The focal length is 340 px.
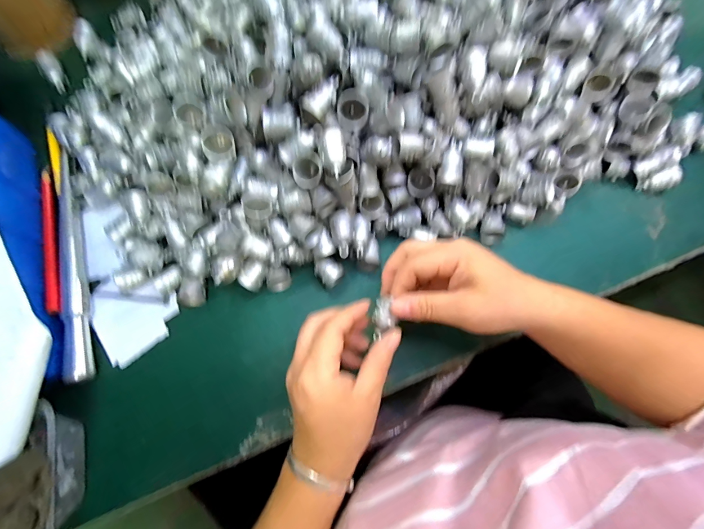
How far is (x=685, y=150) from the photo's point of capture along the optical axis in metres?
0.367

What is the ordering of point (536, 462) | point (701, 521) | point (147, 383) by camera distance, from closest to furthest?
point (701, 521), point (536, 462), point (147, 383)

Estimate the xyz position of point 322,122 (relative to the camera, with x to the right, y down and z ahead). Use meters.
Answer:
(-0.024, -0.118, 0.286)

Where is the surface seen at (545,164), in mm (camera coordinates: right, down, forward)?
(189, -97, 337)

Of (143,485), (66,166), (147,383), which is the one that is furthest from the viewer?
(66,166)

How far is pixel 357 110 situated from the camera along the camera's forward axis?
0.961 ft

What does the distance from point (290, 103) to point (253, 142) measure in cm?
4.8

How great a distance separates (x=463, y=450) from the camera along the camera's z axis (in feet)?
0.884

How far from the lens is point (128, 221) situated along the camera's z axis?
34.2cm

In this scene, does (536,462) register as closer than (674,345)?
Yes

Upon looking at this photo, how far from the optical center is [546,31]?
0.328 metres

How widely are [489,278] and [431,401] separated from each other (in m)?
0.264

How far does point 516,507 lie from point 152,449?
0.967 ft

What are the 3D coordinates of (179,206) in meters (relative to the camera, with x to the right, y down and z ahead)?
(-0.169, -0.056, 0.337)

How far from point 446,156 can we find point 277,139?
15.3cm

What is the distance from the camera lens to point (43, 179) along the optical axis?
0.363 meters

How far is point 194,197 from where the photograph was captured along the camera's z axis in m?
0.330

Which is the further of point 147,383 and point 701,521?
point 147,383

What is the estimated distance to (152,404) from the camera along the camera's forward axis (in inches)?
12.61

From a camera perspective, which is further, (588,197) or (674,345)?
(588,197)

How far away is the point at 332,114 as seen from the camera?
11.33 inches

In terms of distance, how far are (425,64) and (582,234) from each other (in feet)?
0.787

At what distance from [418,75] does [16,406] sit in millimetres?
395
